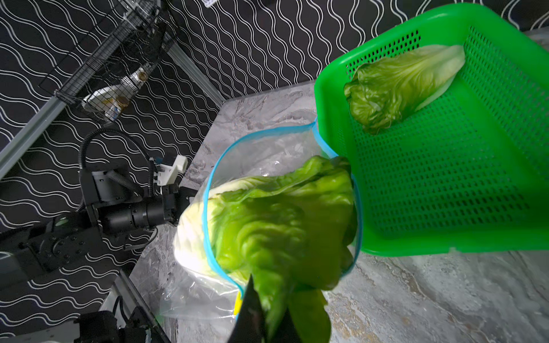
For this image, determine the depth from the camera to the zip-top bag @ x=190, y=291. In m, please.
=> 0.461
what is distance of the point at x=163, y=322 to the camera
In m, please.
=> 0.460
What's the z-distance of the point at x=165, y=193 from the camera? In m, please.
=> 0.384
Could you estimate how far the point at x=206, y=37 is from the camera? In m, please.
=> 0.656
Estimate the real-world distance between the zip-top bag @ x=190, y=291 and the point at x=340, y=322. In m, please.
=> 0.348
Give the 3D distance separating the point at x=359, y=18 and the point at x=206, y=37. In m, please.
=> 0.480
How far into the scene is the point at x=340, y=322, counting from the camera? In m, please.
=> 0.282
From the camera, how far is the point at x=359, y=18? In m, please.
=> 0.440
